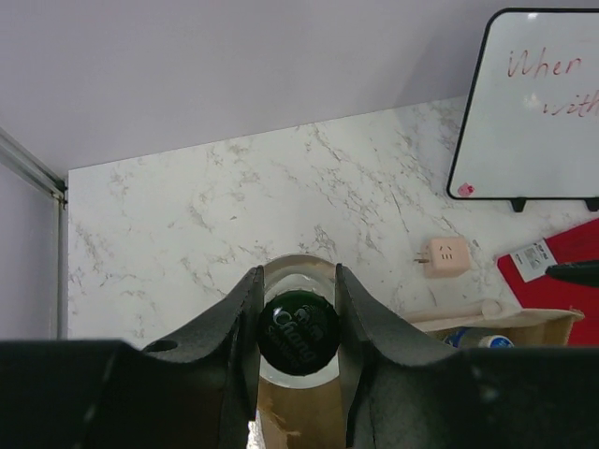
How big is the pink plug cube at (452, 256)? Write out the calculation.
Physical size ≈ 7.1 cm
Opposite edges: (422, 258), (469, 256)
Size in pixels = √((469 − 422)² + (258 − 256)²) = 47 px
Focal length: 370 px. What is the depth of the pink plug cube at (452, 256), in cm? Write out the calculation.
Depth = focal length × physical size ÷ size in pixels = 370 × 7.1 ÷ 47 = 55.9 cm
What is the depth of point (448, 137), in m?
0.73
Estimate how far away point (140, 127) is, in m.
0.64
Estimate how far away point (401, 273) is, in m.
0.62
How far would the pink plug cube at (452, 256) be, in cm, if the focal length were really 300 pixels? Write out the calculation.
Depth = focal length × physical size ÷ size in pixels = 300 × 7.1 ÷ 47 = 45.3 cm
